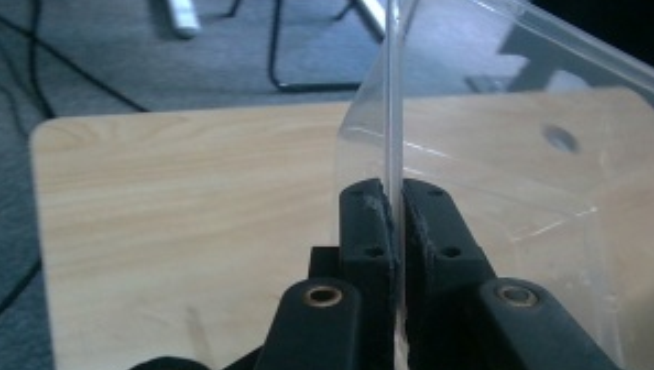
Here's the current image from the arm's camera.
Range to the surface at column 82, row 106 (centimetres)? 121.1 centimetres
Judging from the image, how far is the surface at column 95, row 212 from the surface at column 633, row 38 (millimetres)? 1644 millimetres
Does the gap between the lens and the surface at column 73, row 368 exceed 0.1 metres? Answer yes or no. yes
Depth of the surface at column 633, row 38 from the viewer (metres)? 1.456 metres
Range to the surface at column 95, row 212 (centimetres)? 34.4 centimetres
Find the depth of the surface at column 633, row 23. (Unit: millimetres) 1425 millimetres
